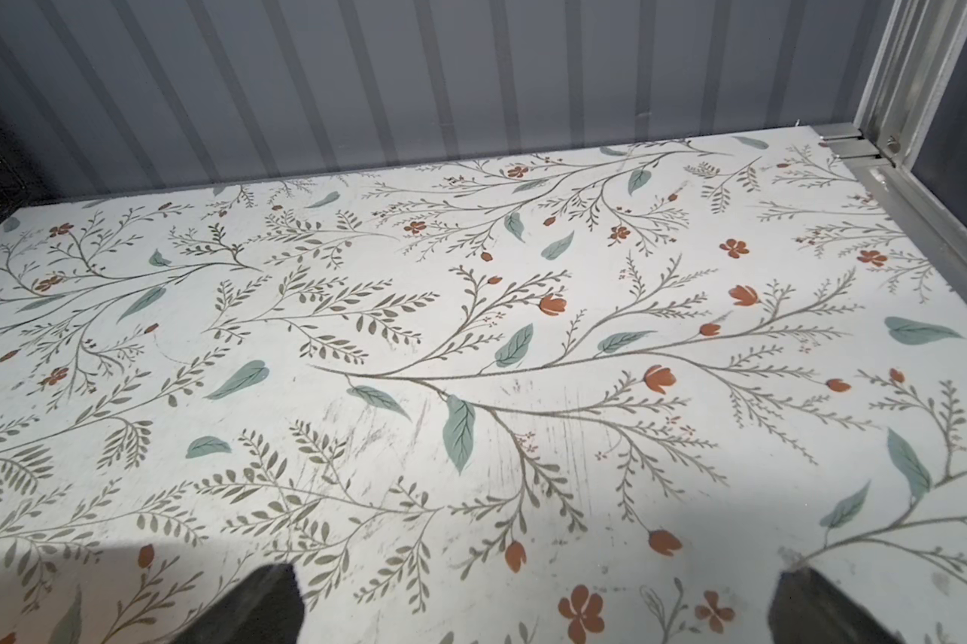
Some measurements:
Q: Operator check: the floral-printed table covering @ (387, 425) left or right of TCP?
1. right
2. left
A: 2.
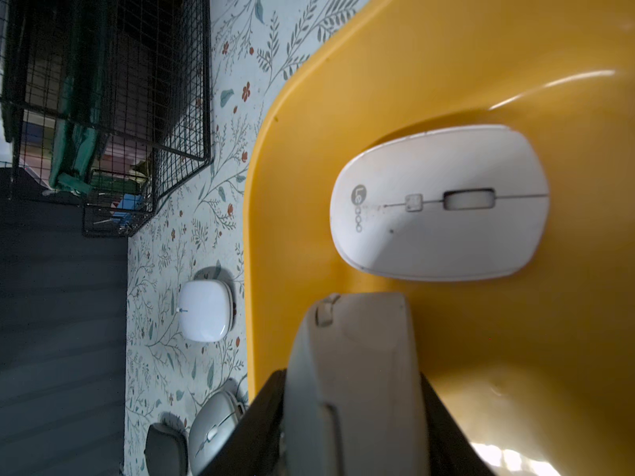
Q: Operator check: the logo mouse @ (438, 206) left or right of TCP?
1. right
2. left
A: 1.
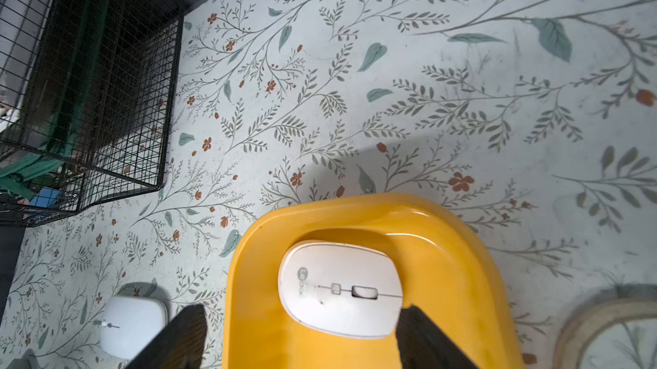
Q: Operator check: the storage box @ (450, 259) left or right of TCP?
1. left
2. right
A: 2.
